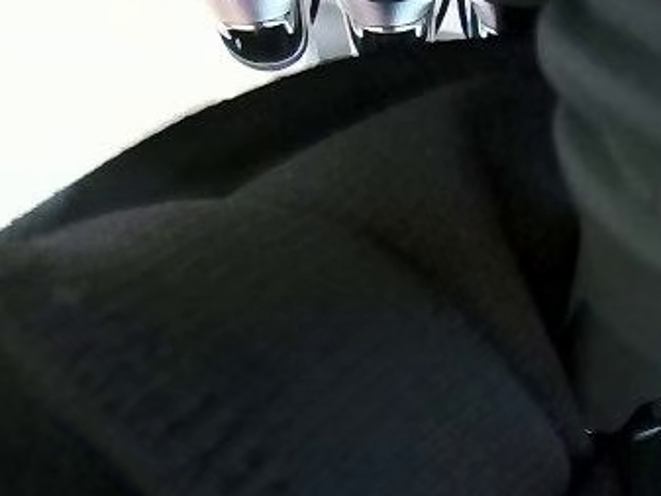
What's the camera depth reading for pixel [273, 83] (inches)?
3.5 inches
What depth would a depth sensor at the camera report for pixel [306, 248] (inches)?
2.5 inches
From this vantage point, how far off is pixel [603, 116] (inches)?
2.3 inches
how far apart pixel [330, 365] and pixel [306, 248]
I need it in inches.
0.5 inches
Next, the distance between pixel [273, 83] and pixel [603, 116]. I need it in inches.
1.8 inches
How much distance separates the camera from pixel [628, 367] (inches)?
2.5 inches
